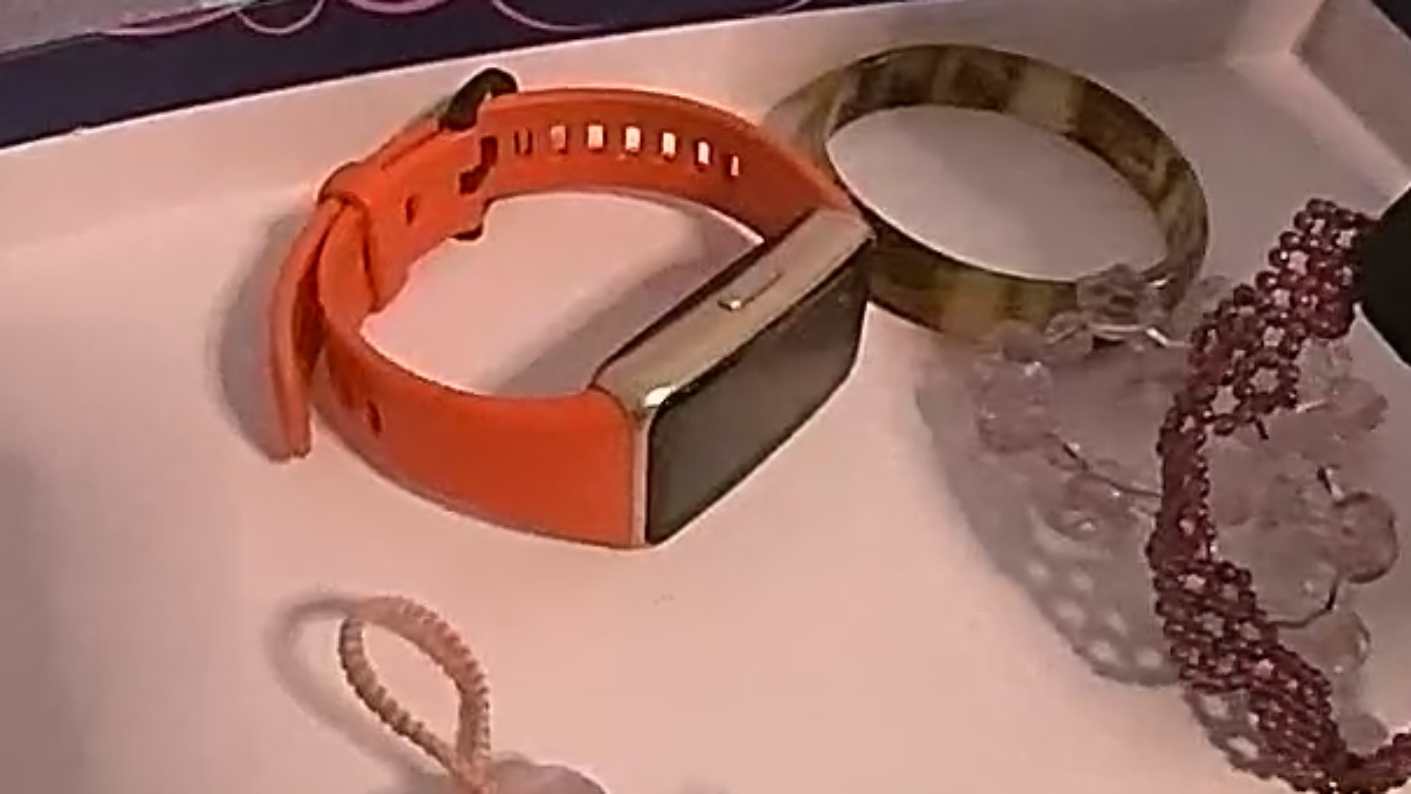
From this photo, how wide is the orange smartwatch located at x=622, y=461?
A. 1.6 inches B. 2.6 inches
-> B. 2.6 inches
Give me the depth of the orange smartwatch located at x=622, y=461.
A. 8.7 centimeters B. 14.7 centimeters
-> B. 14.7 centimeters
